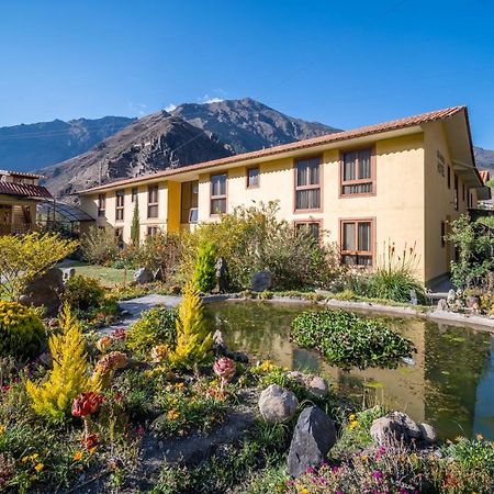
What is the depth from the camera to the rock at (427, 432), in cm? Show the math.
Opposite edges: (424, 422), (430, 443)
Real span across the line of sight ≈ 25.1 cm
Span in the image = √((430 - 424)² + (443 - 422)²) = 22 px
Focal length ≈ 370 px
Distance from the camera = focal length × real span / span in the image = 370 × 25.1 / 22 = 422.1 cm
